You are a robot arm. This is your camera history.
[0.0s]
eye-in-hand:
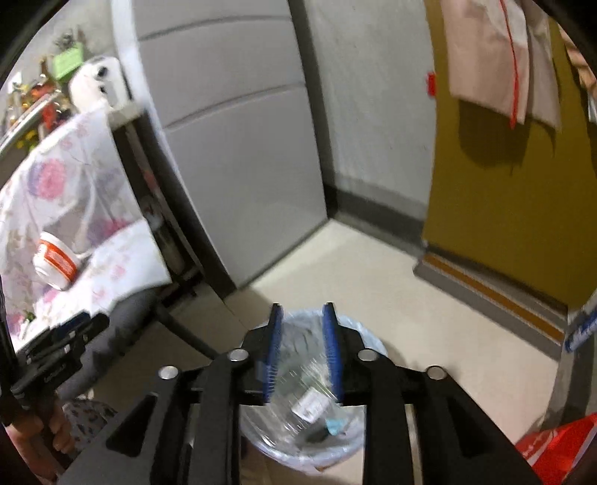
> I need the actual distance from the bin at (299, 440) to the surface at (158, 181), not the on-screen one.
roughly 31.1 inches
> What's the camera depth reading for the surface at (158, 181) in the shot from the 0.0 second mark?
roughly 24.7 inches
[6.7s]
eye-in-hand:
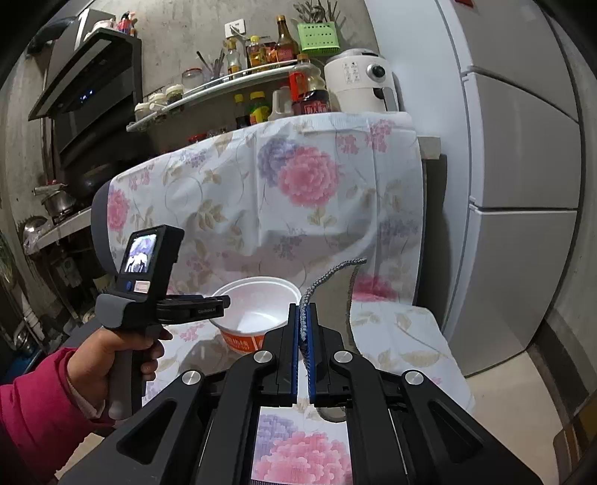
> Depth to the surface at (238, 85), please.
roughly 25.9 inches
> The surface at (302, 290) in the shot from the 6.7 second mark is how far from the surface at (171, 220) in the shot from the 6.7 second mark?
roughly 12.4 inches
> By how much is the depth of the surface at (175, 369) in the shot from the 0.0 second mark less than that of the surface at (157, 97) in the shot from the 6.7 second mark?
22.6 inches
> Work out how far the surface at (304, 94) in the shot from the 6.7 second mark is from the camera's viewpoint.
roughly 21.1 inches
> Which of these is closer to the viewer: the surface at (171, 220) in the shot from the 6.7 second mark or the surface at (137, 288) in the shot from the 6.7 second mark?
the surface at (137, 288) in the shot from the 6.7 second mark
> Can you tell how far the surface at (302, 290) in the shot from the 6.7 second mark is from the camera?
roughly 18.8 inches
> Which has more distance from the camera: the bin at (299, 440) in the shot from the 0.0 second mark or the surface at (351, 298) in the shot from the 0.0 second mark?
the surface at (351, 298) in the shot from the 0.0 second mark
